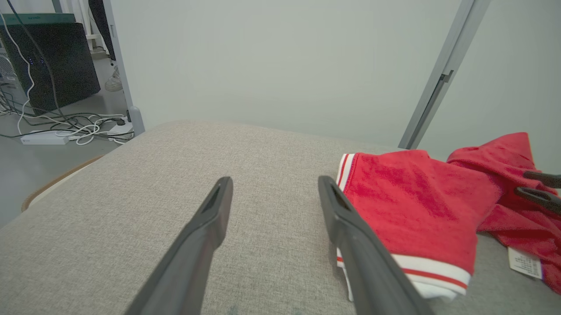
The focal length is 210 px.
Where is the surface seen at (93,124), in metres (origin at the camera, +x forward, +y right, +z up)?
(1.118, -0.992, 0.237)

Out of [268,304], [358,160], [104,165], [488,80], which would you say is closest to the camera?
[268,304]

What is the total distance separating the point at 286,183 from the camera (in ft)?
0.936

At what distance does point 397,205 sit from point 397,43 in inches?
21.78

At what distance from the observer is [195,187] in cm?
26.4

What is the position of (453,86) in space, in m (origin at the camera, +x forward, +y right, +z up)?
(0.616, 0.510, 0.241)

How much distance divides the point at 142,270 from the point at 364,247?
19.1 centimetres

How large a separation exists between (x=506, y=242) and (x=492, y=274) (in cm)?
5.4

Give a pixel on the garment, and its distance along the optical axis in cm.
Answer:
[408,206], 22.0 cm

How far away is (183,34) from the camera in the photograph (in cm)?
64.0

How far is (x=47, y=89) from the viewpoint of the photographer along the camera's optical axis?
117.8cm

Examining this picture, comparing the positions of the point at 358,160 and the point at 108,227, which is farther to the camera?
the point at 358,160

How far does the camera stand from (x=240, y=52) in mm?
646

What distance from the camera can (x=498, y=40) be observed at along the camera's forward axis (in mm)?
534

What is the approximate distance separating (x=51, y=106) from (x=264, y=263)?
1.752 meters

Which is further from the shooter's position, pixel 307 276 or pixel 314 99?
pixel 314 99

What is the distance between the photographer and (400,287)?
56 mm

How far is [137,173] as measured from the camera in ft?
0.932
